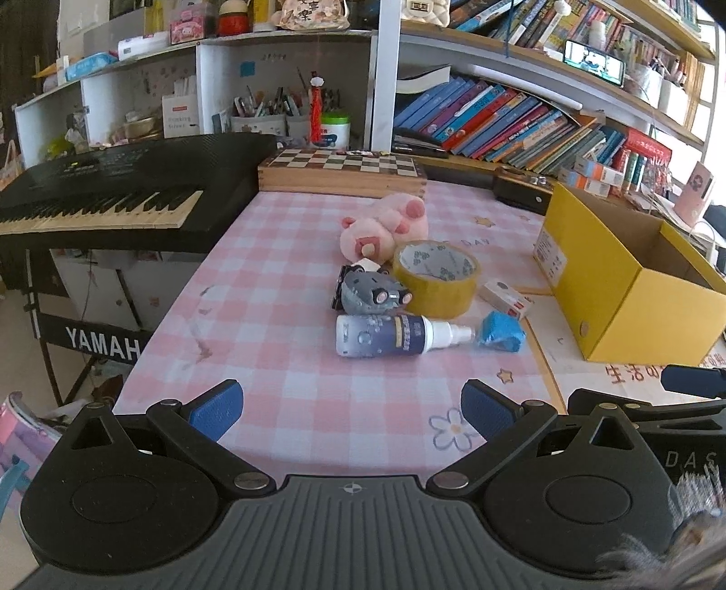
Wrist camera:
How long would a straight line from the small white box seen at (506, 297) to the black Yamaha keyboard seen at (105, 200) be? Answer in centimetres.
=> 67.4 cm
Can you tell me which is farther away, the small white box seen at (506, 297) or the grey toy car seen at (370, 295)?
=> the small white box
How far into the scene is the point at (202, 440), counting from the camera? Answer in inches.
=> 2.9 in
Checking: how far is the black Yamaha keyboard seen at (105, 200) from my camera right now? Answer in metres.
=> 0.495 m
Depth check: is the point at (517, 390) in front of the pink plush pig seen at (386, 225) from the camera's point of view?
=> yes
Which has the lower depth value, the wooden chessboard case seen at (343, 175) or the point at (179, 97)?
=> the wooden chessboard case seen at (343, 175)
